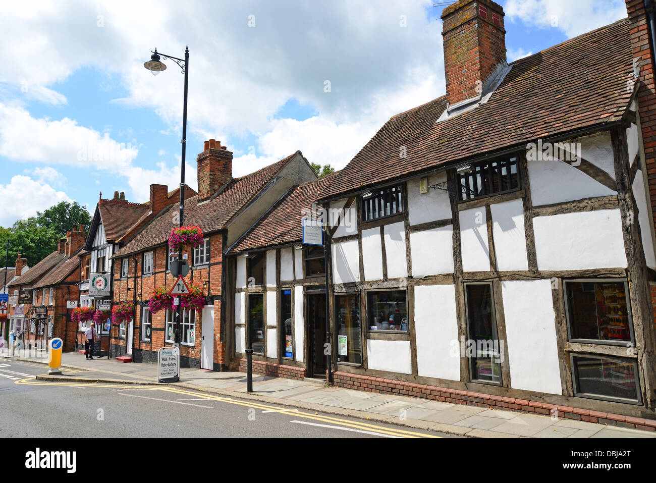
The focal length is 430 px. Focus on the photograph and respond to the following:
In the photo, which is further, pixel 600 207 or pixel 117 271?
pixel 117 271

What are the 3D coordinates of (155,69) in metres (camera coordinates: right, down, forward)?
(-5.56, -5.53, 13.75)

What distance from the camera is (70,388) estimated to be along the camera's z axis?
1312 cm

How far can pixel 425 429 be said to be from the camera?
7.24 meters

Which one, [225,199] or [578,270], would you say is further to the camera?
[225,199]

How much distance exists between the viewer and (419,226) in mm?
9953

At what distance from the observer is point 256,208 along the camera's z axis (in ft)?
57.6

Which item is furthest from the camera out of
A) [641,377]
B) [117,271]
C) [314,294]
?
[117,271]

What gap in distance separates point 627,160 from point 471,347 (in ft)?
14.4

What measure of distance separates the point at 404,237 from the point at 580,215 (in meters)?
3.83

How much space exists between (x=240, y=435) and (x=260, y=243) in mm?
8608

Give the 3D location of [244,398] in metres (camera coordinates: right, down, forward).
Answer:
(-2.11, 3.97, 10.80)

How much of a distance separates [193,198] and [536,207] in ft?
67.7

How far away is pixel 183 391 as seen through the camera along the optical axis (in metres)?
12.1

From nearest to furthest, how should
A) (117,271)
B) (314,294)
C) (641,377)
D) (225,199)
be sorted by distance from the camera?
(641,377) < (314,294) < (225,199) < (117,271)

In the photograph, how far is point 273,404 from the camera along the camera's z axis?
10031 mm

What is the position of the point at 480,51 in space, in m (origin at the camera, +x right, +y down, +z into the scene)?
(3.98, -4.97, 11.18)

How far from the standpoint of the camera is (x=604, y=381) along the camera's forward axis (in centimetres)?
700

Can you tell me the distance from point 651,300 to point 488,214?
120 inches

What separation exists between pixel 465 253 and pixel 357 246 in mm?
3286

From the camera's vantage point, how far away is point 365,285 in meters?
11.1

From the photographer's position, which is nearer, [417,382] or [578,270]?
[578,270]

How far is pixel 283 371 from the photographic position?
44.9ft
